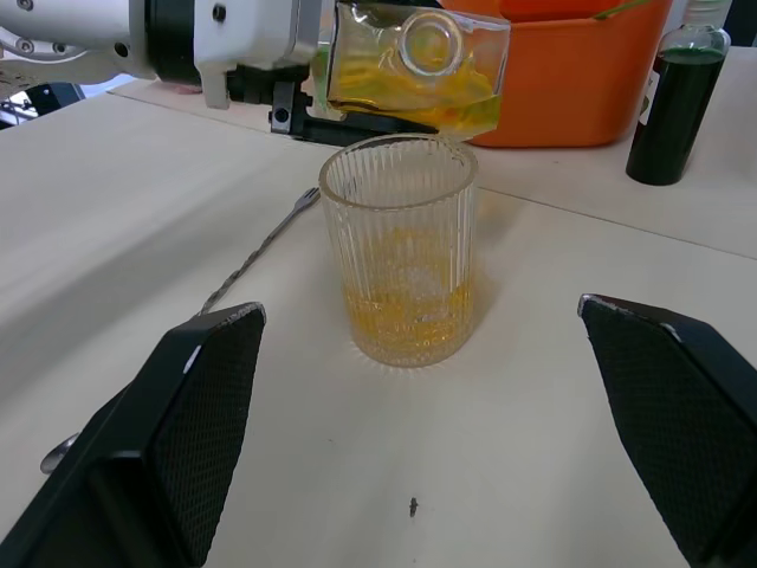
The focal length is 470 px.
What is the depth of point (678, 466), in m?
0.072
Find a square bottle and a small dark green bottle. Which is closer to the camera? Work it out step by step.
Square bottle: at (415, 69), depth ≈ 20.7 cm
Small dark green bottle: at (675, 113), depth ≈ 30.3 cm
Compare the depths: 20.7 < 30.3
Closer: square bottle
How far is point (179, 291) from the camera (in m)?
0.296
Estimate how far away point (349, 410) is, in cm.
22.0
